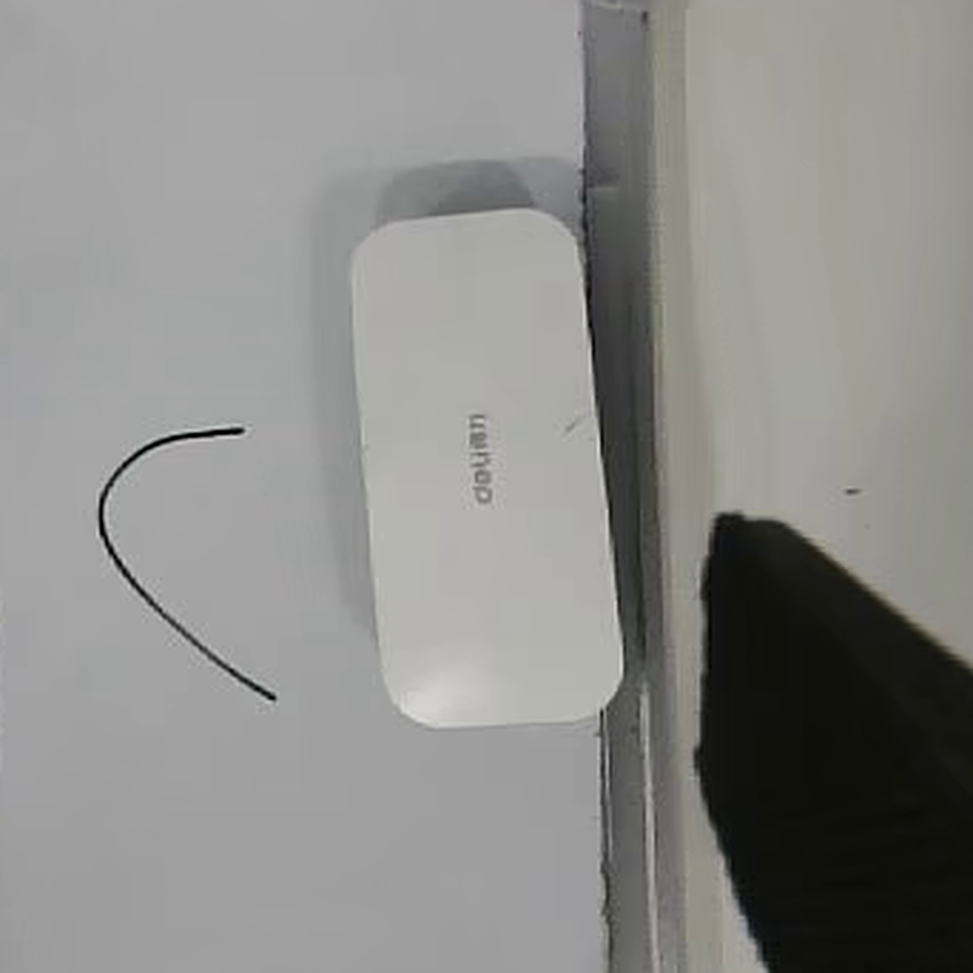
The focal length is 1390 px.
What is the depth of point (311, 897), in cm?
39.9
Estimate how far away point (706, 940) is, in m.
0.386
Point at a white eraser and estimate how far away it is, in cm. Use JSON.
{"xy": [496, 601], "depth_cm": 37.4}
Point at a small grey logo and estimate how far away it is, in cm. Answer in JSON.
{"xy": [476, 422], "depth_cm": 38.3}
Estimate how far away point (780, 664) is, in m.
0.100
